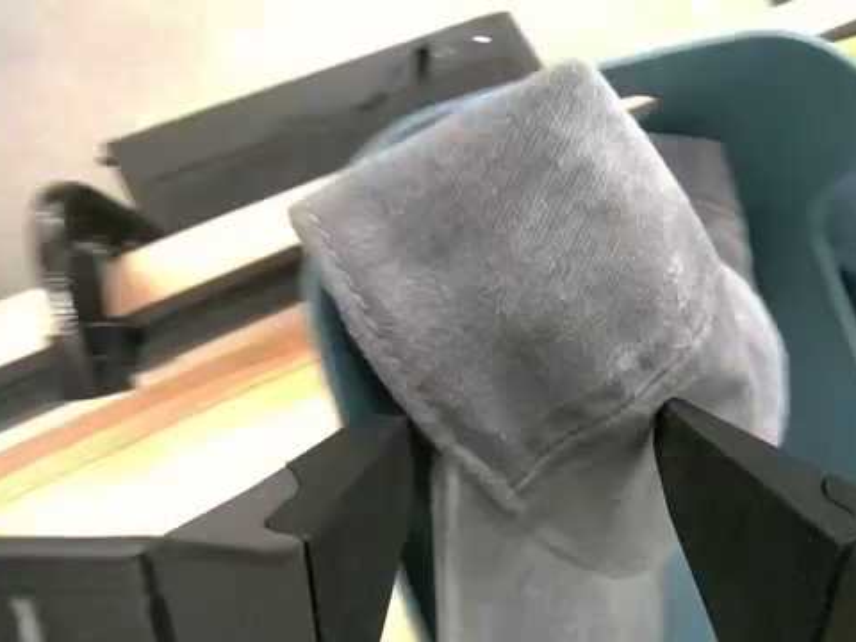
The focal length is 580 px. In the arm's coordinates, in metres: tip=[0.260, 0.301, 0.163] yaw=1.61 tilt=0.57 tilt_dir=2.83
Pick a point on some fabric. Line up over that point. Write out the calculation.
Fabric: pixel (546, 305)
Spot straight below the gripper: (549, 426)
Gap right in the picture ~ -0.003 m
Gap up in the picture ~ 0.021 m
Picture right, in the arm's axes = (cos(yaw), sin(yaw)) = (cos(1.61), sin(1.61)) = (-0.039, 0.999)
Picture up, in the arm's axes = (-sin(yaw), cos(yaw)) = (-0.999, -0.039)
Move = gap right * picture right + gap up * picture up = -0.003 * (-0.039, 0.999) + 0.021 * (-0.999, -0.039) = (-0.021, -0.004) m
New position = tip + move = (0.260, 0.301) + (-0.021, -0.004) = (0.239, 0.297) m
Length of the move = sqrt((-0.021)**2 + (-0.004)**2) = 0.021 m
Lined up before the move (within 0.02 m)? 0.021 >= 0.02, so no
